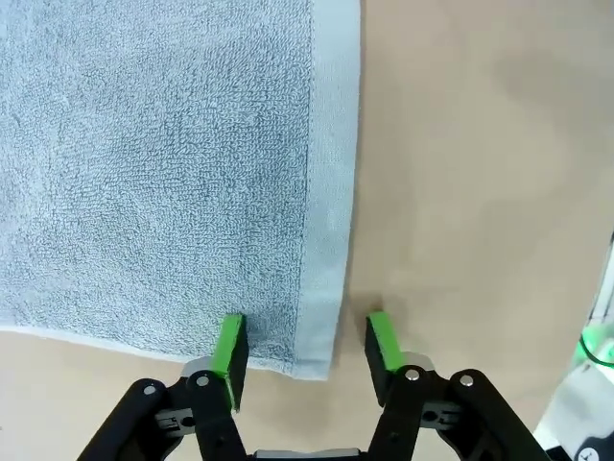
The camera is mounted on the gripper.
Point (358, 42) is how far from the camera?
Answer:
4.4 inches.
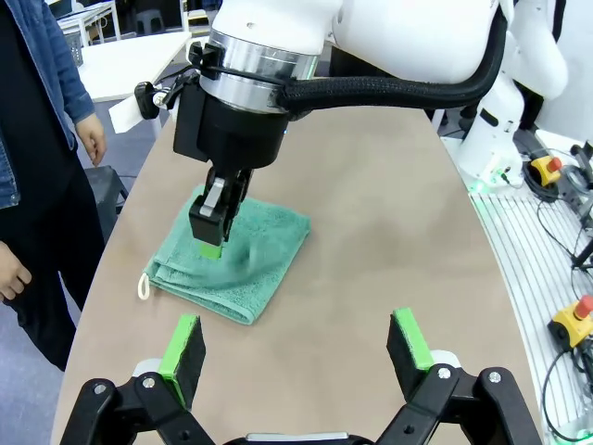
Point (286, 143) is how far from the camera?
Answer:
24.7 inches.
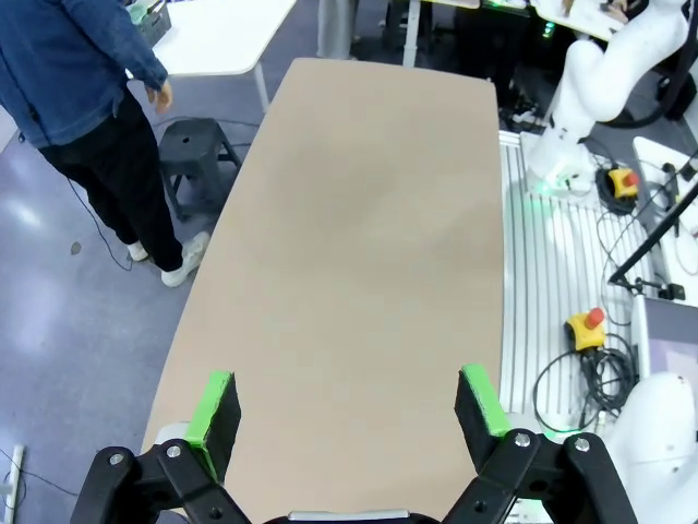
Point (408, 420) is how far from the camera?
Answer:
24.7 inches.
